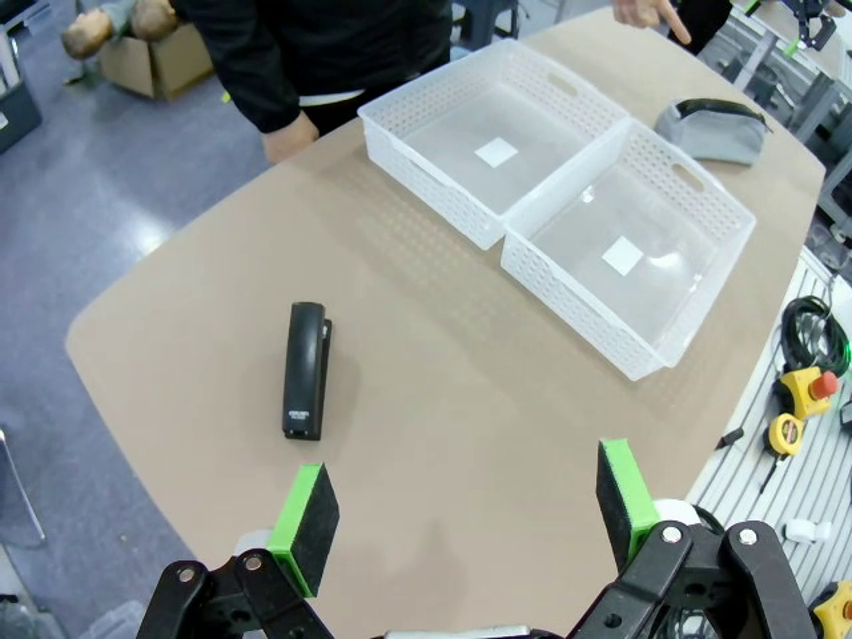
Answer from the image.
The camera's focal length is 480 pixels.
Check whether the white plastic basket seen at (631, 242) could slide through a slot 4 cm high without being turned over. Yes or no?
No
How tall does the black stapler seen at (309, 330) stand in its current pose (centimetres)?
About 5.9 cm
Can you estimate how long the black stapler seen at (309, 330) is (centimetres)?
About 11.7 cm
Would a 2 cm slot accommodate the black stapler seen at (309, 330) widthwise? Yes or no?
No
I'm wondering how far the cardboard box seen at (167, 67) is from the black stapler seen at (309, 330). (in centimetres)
About 200.7 cm
